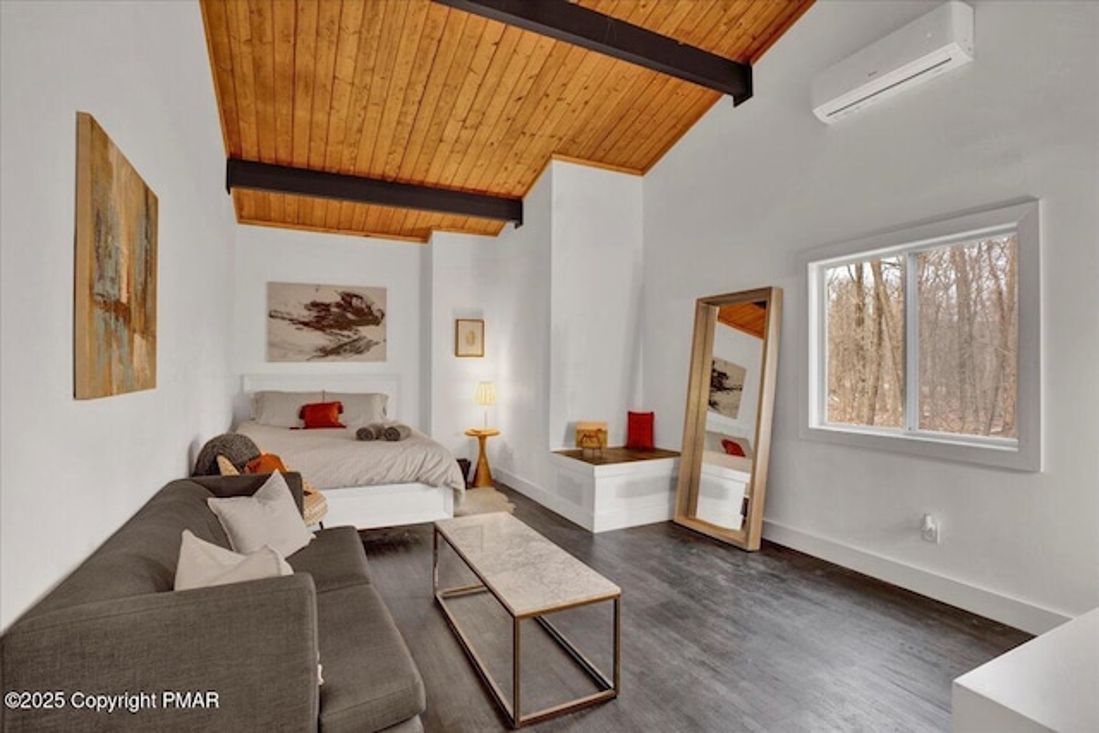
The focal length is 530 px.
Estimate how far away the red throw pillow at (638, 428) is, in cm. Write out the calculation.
Edges: (640, 411), (640, 451)
Physical size ≈ 36.9 cm
Apparent size = 451 − 411 = 40 px
Distance from the camera = focal length × physical size / apparent size = 530 × 36.9 / 40 = 488.9 cm
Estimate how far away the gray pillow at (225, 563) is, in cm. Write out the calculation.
Edges: (178, 552), (294, 572)
Physical size ≈ 31.9 cm
Apparent size = √((294 − 178)² + (572 − 552)²) = 118 px
Distance from the camera = focal length × physical size / apparent size = 530 × 31.9 / 118 = 143.3 cm
